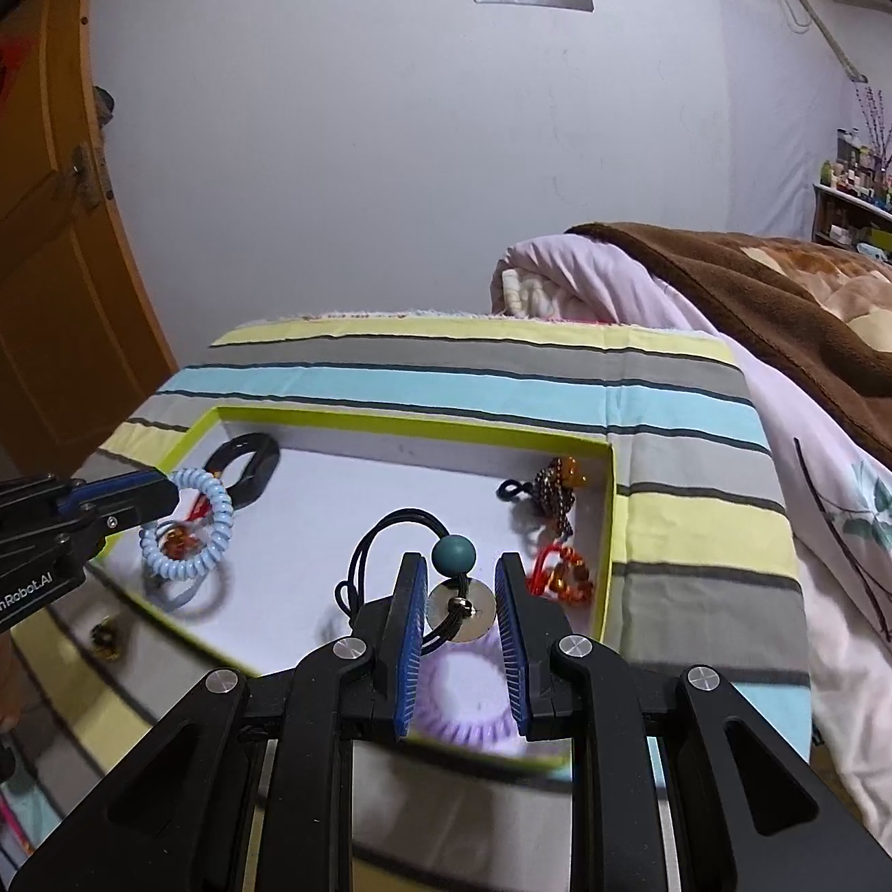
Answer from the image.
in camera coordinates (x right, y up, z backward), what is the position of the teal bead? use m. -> [-0.001, -0.027, -0.123]
